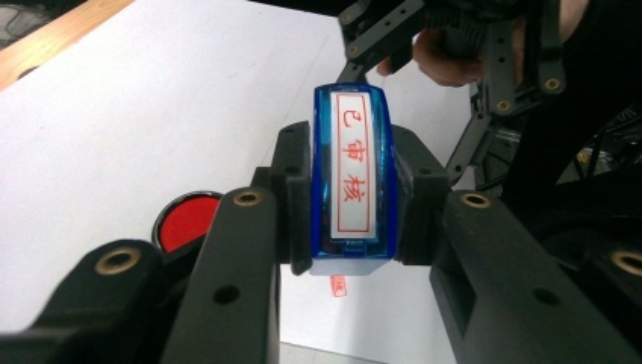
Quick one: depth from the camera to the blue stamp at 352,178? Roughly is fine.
~10 centimetres
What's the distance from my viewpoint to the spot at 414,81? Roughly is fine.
~41 centimetres
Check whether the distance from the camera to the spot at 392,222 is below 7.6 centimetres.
no
